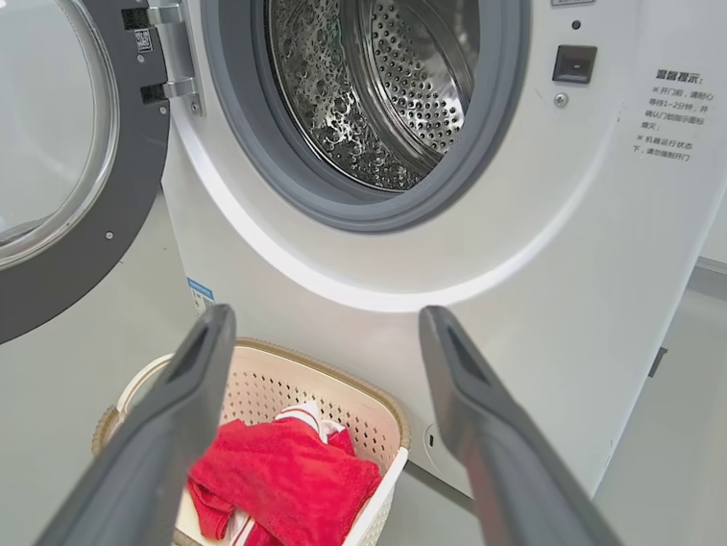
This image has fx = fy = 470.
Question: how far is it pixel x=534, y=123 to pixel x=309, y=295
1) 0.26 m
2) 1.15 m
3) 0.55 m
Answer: 1)

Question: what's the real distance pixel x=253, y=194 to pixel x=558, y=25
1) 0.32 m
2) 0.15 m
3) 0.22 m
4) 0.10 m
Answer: 1)

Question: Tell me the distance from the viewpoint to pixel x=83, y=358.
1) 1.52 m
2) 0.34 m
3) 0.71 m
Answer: 3)

